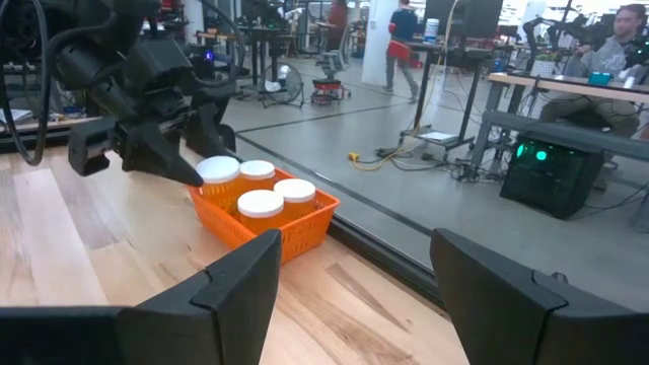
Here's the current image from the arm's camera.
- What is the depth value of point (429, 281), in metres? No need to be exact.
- about 0.32 m
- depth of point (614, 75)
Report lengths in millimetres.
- about 2255 mm
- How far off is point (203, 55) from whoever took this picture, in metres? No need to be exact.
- about 4.77 m
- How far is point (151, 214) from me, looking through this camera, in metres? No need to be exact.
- about 0.42 m
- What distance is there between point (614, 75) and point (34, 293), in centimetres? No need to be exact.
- about 311 cm
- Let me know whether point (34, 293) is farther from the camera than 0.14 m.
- yep
